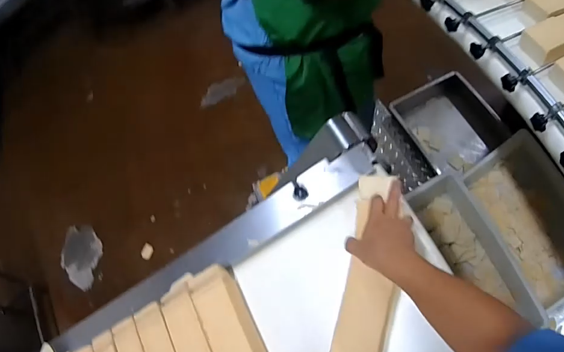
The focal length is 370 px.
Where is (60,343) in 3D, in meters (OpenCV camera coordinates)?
(-0.624, 0.473, 0.826)

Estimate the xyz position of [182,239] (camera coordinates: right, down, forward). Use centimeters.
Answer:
(-54.5, 34.7, 194.8)

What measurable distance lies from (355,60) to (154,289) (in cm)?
71.0

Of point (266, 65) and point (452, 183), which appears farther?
point (452, 183)

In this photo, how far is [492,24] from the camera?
2.184 ft

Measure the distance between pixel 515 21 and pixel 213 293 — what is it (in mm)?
863

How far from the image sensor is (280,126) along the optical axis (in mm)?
988

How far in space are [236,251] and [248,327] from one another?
0.158 meters

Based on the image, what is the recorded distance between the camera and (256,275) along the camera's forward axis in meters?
0.686

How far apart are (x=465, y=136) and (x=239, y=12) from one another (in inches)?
51.54

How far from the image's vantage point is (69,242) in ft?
7.089

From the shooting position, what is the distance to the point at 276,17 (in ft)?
2.302

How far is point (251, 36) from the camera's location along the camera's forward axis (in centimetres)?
75.6

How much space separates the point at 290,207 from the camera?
0.704m

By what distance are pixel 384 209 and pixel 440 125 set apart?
130.6 cm

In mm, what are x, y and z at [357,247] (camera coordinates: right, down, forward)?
(116, 110, 554)

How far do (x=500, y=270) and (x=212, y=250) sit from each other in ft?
3.228

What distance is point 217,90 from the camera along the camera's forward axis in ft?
7.857

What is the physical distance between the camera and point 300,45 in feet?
2.455
